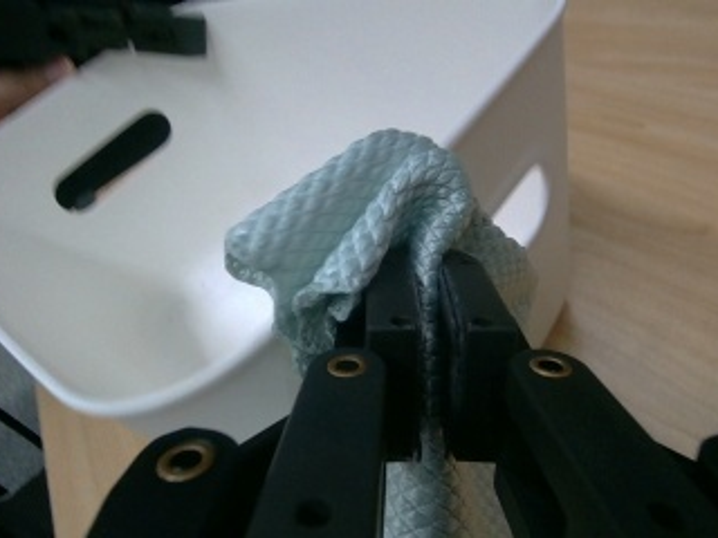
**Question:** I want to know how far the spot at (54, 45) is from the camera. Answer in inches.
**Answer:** 9.9in

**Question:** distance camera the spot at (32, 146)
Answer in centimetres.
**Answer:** 26.2cm

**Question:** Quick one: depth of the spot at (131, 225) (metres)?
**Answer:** 0.304m

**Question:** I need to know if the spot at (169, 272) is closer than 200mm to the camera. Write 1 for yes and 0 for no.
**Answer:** 0

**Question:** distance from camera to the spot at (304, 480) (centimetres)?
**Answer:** 5.1cm

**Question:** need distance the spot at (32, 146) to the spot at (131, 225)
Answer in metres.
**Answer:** 0.066m

